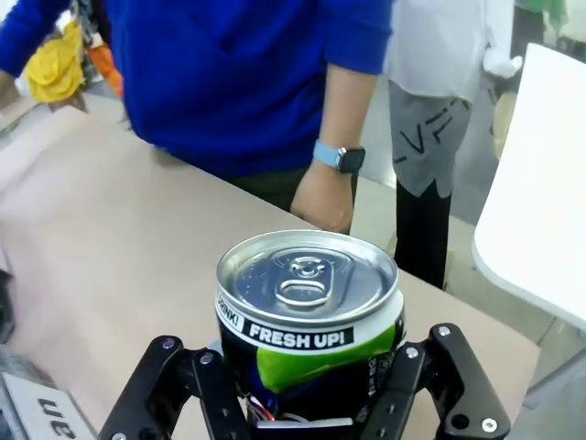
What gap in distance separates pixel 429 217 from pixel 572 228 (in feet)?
2.100

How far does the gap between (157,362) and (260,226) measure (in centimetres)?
25.6

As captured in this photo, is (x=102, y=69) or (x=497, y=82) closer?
(x=497, y=82)

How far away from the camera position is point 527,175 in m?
0.362

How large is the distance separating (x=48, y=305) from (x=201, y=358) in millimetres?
331

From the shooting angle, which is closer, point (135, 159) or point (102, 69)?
point (135, 159)

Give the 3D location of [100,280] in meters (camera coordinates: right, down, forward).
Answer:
(-0.215, 0.061, 0.323)

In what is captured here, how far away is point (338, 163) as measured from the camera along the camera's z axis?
0.390 metres

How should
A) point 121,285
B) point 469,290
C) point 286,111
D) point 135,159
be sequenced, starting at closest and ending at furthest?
point 121,285 → point 286,111 → point 135,159 → point 469,290

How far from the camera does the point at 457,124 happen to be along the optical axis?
69.4 centimetres

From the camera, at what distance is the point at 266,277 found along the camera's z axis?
107mm

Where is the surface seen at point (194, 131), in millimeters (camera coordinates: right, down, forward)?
(-139, -131, 438)

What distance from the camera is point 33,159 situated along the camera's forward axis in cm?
58.8

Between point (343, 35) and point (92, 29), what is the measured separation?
1.961 m

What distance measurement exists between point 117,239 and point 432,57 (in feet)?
2.227

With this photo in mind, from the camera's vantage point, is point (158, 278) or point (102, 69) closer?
point (158, 278)

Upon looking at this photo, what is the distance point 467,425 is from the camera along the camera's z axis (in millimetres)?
65

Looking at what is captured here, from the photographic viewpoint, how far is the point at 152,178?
17.30 inches

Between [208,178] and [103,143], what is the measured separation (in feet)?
0.994

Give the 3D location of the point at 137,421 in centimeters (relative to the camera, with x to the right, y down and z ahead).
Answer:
(-4.2, 5.3, 7.2)

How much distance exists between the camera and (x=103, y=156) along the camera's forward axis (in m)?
0.517

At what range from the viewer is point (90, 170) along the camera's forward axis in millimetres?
491

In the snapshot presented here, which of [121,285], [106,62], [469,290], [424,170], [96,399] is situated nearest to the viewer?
[96,399]
